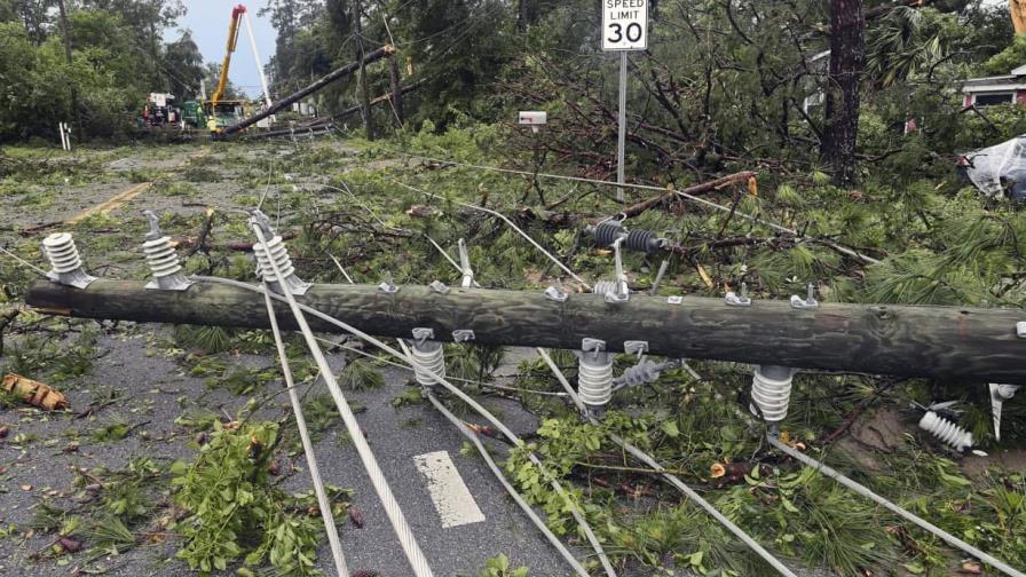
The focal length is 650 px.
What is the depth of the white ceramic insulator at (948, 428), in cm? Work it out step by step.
Edge pixels: (922, 416), (971, 446)
True size ≈ 25.9 cm
Size in pixels = √((971 - 922)² + (446 - 416)²) = 57 px
Depth = focal length · true size / size in pixels = 650 · 25.9 / 57 = 295.4 cm
